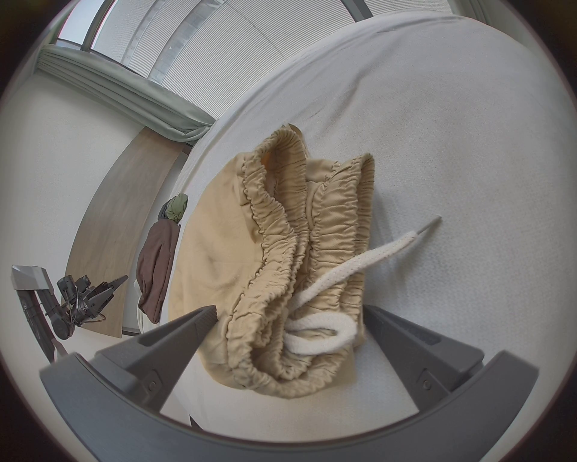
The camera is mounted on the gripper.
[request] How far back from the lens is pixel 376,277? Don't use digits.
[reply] Seventy-nine millimetres
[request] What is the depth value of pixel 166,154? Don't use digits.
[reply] Nine hundred fifty millimetres
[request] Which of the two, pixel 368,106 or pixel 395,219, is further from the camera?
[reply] Pixel 368,106
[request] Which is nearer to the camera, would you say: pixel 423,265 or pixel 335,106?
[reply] Pixel 423,265
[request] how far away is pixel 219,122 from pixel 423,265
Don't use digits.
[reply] One thousand one hundred fifteen millimetres
